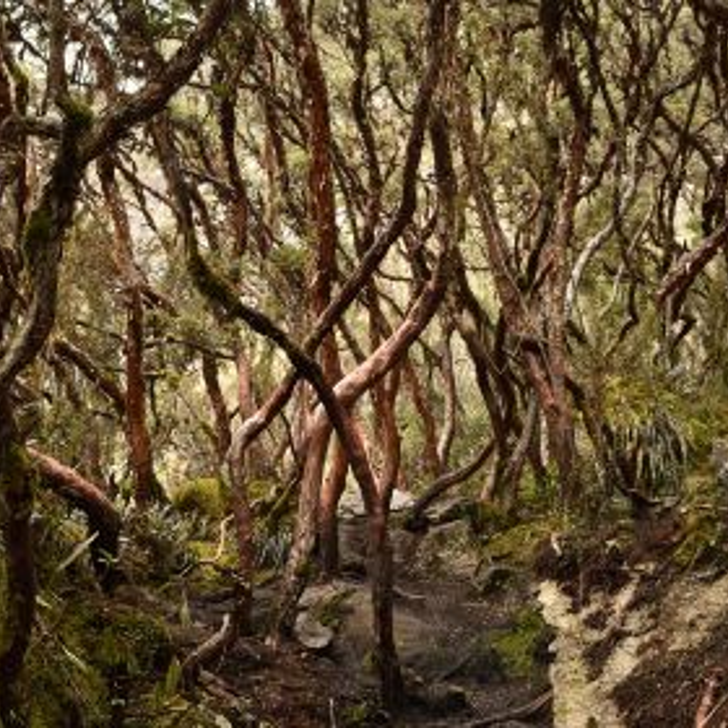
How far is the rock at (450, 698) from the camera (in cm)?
673.0
